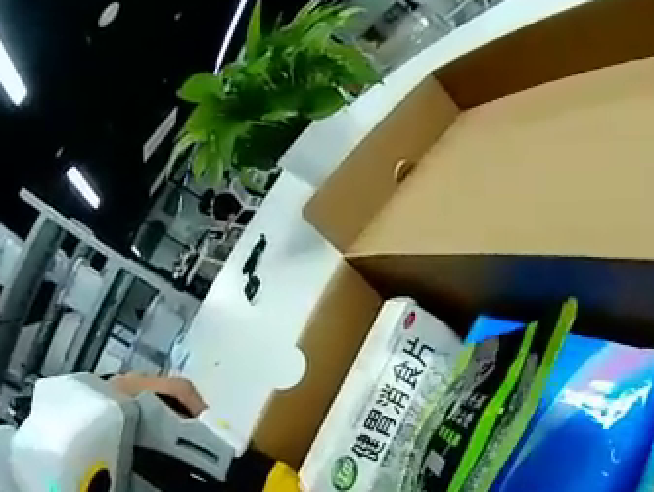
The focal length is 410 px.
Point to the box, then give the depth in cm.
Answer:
[633,163], 11.2 cm

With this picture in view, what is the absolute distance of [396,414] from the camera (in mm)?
184

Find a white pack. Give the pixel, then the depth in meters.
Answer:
(388, 408), 0.186 meters

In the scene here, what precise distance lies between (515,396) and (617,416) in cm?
5.6

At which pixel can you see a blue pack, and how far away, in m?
(584, 438), 0.093 m

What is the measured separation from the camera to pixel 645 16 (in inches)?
5.54

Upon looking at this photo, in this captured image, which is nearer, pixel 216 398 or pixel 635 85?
pixel 635 85

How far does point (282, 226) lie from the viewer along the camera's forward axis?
3.443ft

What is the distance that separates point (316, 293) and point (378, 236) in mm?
331

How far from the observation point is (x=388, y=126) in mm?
278

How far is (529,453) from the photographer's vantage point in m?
0.105

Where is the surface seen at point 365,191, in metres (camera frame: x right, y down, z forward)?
(0.024, -0.036, 0.266)

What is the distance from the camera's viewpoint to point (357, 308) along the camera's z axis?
0.823 ft

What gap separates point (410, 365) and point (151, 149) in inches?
209.82

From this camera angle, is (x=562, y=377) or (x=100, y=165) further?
(x=100, y=165)

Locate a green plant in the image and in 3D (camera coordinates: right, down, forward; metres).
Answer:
(271, 85), at (-0.090, -0.247, 0.594)

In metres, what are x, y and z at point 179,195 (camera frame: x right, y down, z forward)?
(-1.967, -0.733, 5.240)

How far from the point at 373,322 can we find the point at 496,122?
146 millimetres

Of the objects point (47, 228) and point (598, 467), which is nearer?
point (598, 467)

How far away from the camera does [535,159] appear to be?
16.4 centimetres

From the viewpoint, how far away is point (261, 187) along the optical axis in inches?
199.08
